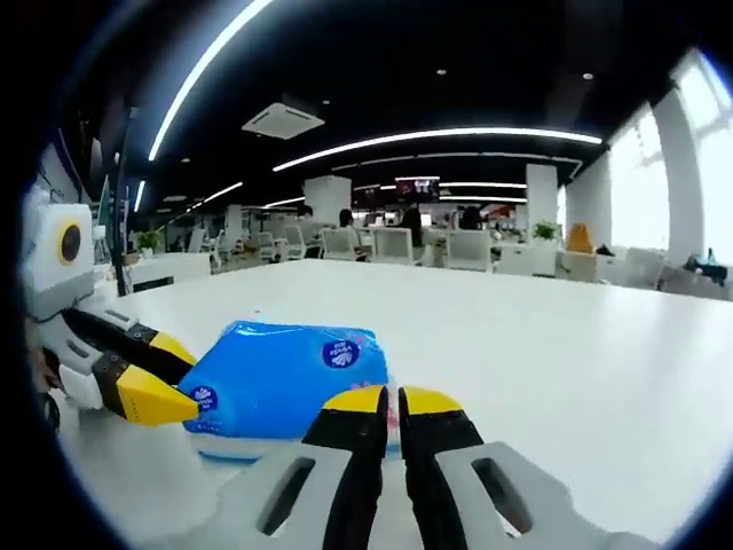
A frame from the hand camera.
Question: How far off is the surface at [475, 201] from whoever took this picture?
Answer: 425.0cm

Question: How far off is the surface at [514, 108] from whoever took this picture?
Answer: 235.5cm

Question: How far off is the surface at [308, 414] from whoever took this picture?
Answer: 12.3cm

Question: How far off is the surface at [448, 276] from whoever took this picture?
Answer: 67.9cm

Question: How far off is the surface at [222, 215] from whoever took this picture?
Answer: 425.9cm

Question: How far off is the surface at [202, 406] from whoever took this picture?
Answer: 10.0cm

